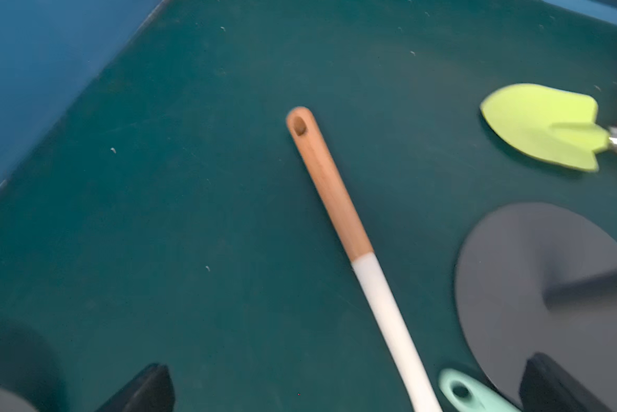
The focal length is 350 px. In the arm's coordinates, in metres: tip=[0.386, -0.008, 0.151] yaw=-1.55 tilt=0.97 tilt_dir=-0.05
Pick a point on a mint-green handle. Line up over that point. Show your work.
Mint-green handle: at (485, 409)
Where the gripper would land: (324, 367)
Gap right in the image ≈ 0.095 m
Gap up in the image ≈ -0.021 m
Image right, in the arm's axes = (cos(yaw), sin(yaw)) = (cos(-1.55), sin(-1.55)) = (0.021, -1.000)
Image up, in the arm's axes = (-sin(yaw), cos(yaw)) = (1.000, 0.021)
Move = gap right × image right + gap up × image up = 0.095 × (0.021, -1.000) + (-0.021) × (1.000, 0.021) = (-0.019, -0.095) m
New position = tip + move = (0.386, -0.008) + (-0.019, -0.095) = (0.367, -0.103) m
Distance to move = √((-0.019)² + (-0.095)²) = 0.097 m
Lined up already (within 0.02 m)? 0.097 ≥ 0.02, so no
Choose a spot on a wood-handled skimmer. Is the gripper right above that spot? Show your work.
Wood-handled skimmer: at (329, 185)
Where the gripper would land: (324, 367)
Gap right in the image ≈ 0.001 m
Gap up in the image ≈ 0.108 m
Image right, in the arm's axes = (cos(yaw), sin(yaw)) = (cos(-1.55), sin(-1.55)) = (0.021, -1.000)
Image up, in the arm's axes = (-sin(yaw), cos(yaw)) = (1.000, 0.021)
Move = gap right × image right + gap up × image up = 0.001 × (0.021, -1.000) + 0.108 × (1.000, 0.021) = (0.108, 0.001) m
New position = tip + move = (0.386, -0.008) + (0.108, 0.001) = (0.494, -0.007) m
Distance to move = √(0.108² + 0.001²) = 0.108 m
Lined up (within 0.02 m)? 0.108 ≥ 0.02, so no
